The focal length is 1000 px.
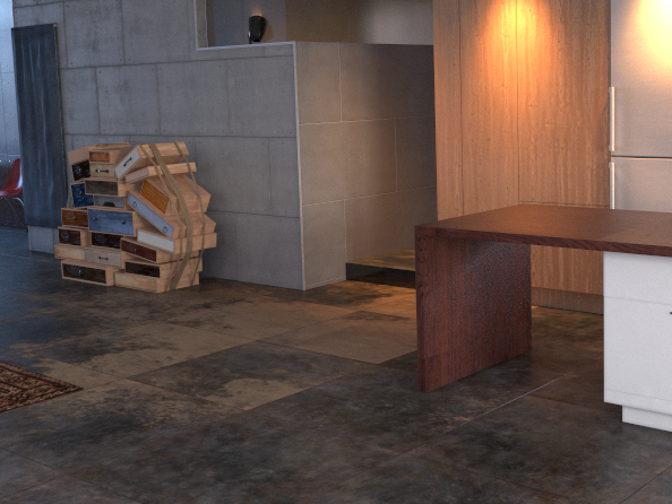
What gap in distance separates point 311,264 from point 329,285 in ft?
0.90

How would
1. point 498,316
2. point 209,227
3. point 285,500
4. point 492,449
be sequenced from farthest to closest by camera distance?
point 209,227
point 498,316
point 492,449
point 285,500

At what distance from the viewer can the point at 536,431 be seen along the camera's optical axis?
5.01m

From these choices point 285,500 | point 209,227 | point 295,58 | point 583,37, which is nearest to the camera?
point 285,500

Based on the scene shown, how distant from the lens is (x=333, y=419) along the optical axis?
5.34 meters

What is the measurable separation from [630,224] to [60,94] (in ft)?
24.0

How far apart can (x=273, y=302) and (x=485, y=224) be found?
3.16m

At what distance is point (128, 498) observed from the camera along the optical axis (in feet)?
14.6

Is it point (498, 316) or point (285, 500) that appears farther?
point (498, 316)

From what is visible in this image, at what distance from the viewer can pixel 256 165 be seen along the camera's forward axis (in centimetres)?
897

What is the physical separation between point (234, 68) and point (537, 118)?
2.92 metres

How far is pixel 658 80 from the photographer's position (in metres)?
6.73

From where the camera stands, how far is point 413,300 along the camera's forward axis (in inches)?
323

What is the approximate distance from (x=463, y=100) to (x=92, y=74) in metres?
4.37

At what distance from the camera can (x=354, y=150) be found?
9.12 meters

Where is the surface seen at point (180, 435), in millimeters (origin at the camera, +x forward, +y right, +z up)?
(5213, -788, -936)

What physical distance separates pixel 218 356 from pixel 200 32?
377 centimetres

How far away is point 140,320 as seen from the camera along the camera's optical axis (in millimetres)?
7880

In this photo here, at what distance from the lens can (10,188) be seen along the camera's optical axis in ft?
42.9

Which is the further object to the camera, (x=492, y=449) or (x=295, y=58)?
(x=295, y=58)

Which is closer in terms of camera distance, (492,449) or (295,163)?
(492,449)

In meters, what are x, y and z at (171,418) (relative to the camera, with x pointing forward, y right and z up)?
(5.49, -0.88, -0.89)

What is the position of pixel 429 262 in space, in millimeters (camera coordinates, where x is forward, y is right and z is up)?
(5647, 529, -60)
